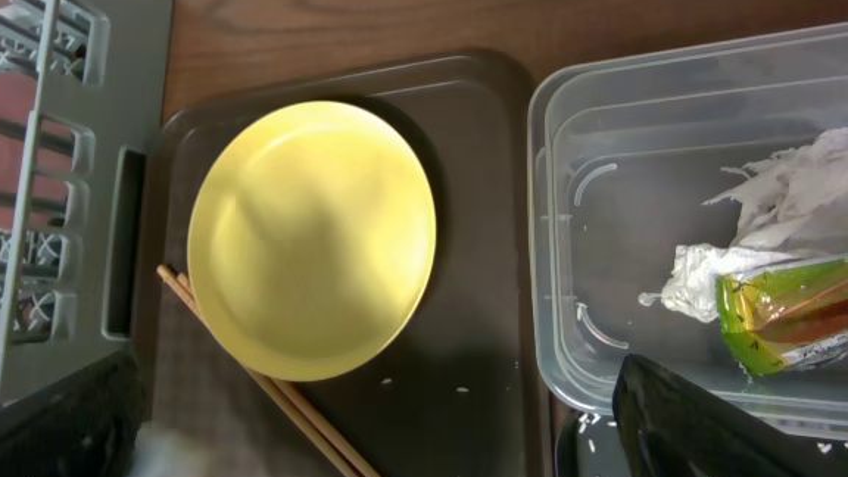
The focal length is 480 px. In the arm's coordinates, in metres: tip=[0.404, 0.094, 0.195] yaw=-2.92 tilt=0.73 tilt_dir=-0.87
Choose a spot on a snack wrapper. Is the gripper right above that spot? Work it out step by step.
Snack wrapper: pixel (781, 301)
Going straight down, the gripper lands at: (504, 346)
Error right in the image: about 0.124 m
Error up in the image: about 0.024 m
Image right, in the arm's axes = (cos(yaw), sin(yaw)) = (cos(-2.92), sin(-2.92)) = (-0.976, -0.220)
Image up, in the arm's axes = (-sin(yaw), cos(yaw)) = (0.220, -0.976)
Move = error right * image right + error up * image up = 0.124 * (-0.976, -0.220) + 0.024 * (0.220, -0.976) = (-0.116, -0.051) m
Target = tip + move = (0.404, 0.094) + (-0.116, -0.051) = (0.288, 0.043) m
Distance to move = sqrt((-0.116)^2 + (-0.051)^2) = 0.127 m
Lined up (within 0.02 m)? 0.127 >= 0.02, so no
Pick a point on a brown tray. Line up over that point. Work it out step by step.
Brown tray: pixel (440, 436)
Going straight down, the gripper lands at: (504, 346)
Error right in the image: about -0.039 m
Error up in the image: about -0.053 m
Image right, in the arm's axes = (cos(yaw), sin(yaw)) = (cos(-2.92), sin(-2.92)) = (-0.976, -0.220)
Image up, in the arm's axes = (-sin(yaw), cos(yaw)) = (0.220, -0.976)
Move = error right * image right + error up * image up = -0.039 * (-0.976, -0.220) + (-0.053) * (0.220, -0.976) = (0.026, 0.060) m
Target = tip + move = (0.404, 0.094) + (0.026, 0.060) = (0.430, 0.154) m
Distance to move = sqrt(0.026^2 + 0.060^2) = 0.065 m
Already lined up (within 0.02 m)? 0.065 >= 0.02, so no
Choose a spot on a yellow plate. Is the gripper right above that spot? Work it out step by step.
Yellow plate: pixel (312, 236)
Going straight down, the gripper lands at: (504, 346)
Error right in the image: about -0.126 m
Error up in the image: about 0.070 m
Image right, in the arm's axes = (cos(yaw), sin(yaw)) = (cos(-2.92), sin(-2.92)) = (-0.976, -0.220)
Image up, in the arm's axes = (-sin(yaw), cos(yaw)) = (0.220, -0.976)
Move = error right * image right + error up * image up = -0.126 * (-0.976, -0.220) + 0.070 * (0.220, -0.976) = (0.138, -0.041) m
Target = tip + move = (0.404, 0.094) + (0.138, -0.041) = (0.542, 0.053) m
Distance to move = sqrt(0.138^2 + (-0.041)^2) = 0.144 m
Lined up (within 0.02 m)? 0.144 >= 0.02, so no
